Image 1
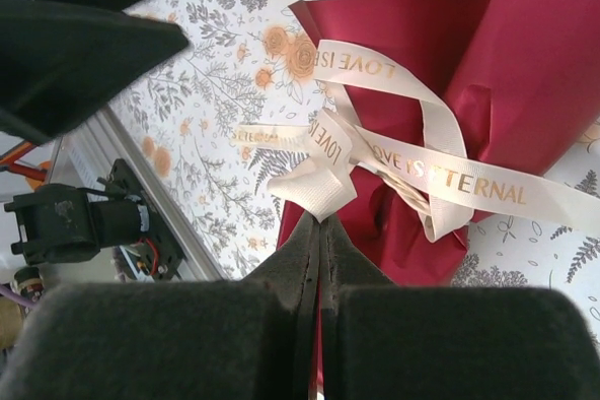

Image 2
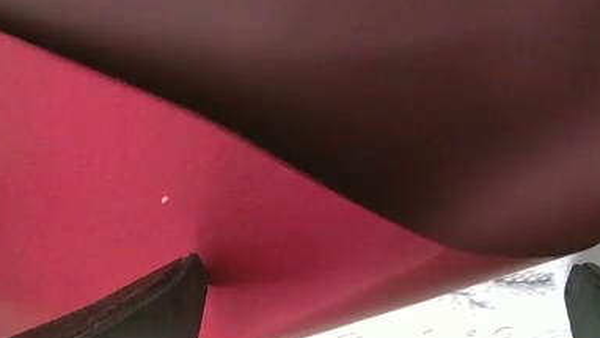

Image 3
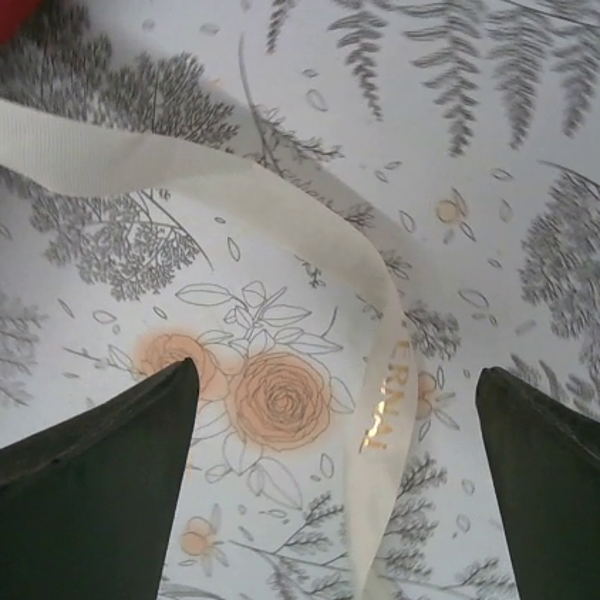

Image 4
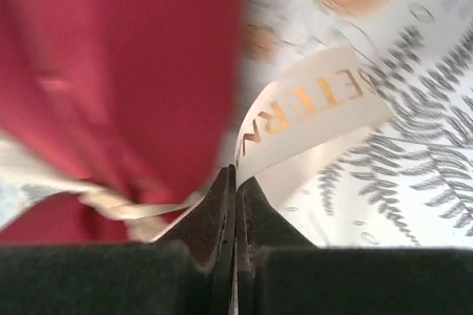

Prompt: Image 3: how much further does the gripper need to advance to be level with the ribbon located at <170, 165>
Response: The forward distance from the fingertips along the gripper's pointing direction to the ribbon located at <170, 165> is 2.4 inches.

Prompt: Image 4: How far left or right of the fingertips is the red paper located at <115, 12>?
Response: Laterally, the red paper located at <115, 12> lies away from the gripper tips by 1.8 inches left.

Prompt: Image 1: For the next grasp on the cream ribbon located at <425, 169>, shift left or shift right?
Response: Aligning the TCP with the cream ribbon located at <425, 169> requires a shift to the right.

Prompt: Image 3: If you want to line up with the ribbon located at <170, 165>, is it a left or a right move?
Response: To line up with the ribbon located at <170, 165>, the gripper must shift left.

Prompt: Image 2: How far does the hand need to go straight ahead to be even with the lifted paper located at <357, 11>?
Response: Along the gripper's pointing direction, the lifted paper located at <357, 11> lies ahead of the fingertips by 1.5 inches.

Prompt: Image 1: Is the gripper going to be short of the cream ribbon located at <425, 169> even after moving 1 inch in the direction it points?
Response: Yes.

